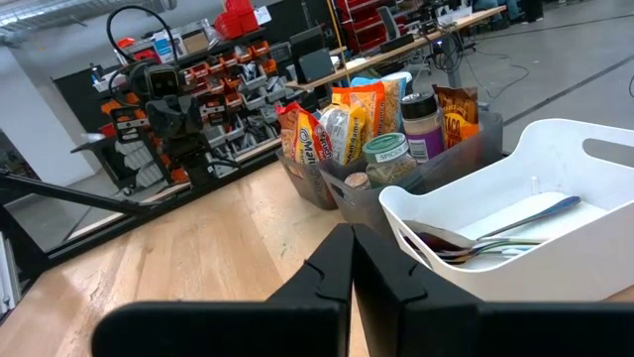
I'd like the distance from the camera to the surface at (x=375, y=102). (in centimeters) About 48.6 centimeters from the camera.
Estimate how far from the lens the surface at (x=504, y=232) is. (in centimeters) I'd estimate 32.3 centimeters.
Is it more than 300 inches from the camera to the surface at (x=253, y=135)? no
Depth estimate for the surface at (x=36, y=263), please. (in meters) About 0.646 meters.
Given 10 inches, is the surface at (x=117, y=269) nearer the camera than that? no
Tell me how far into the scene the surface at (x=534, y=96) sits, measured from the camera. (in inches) That's 100.0 inches.
